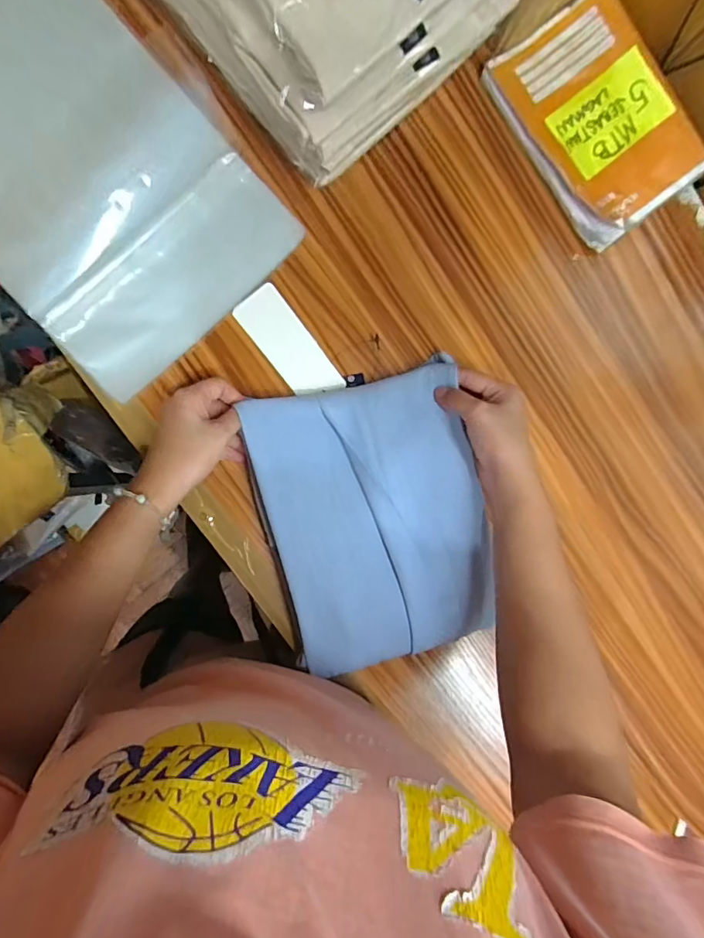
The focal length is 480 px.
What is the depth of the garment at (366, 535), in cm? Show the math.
Edges: (345, 387), (406, 656)
Actual size ≈ 25.4 cm
Size in the image = sqrt((406 - 345)^2 + (656 - 387)^2) = 276 px
Depth = focal length * actual size / size in the image = 480 * 25.4 / 276 = 44.2 cm
